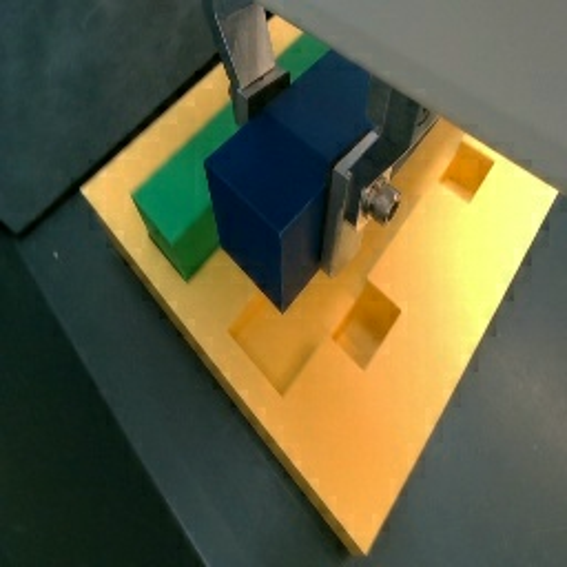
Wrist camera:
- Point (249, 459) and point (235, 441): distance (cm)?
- about 1.2 cm
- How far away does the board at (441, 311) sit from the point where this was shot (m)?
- about 0.177 m
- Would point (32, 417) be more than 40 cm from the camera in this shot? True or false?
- false
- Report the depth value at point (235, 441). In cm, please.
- about 21.1 cm
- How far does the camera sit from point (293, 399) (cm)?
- about 16.6 cm
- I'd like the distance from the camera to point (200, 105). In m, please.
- about 0.253 m
